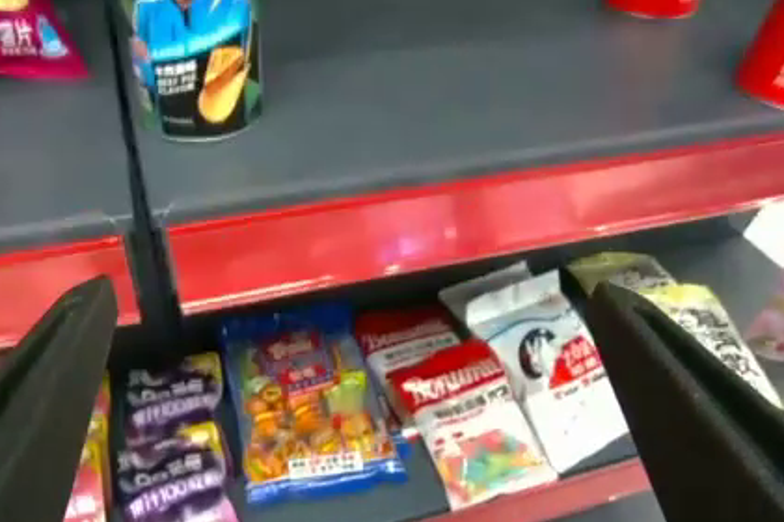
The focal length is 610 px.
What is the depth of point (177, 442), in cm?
64.3
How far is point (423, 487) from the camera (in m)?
0.629
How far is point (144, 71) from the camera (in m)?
0.290
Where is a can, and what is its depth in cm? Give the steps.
Pixel: (192, 17)
Edges: (130, 62), (259, 59)
Span in pixels = sqrt((259 - 130)**2 + (62 - 59)**2) = 129 px
Physical span ~ 6.1 cm
Depth = focal length * physical span / span in pixels = 610 * 6.1 / 129 = 28.8 cm
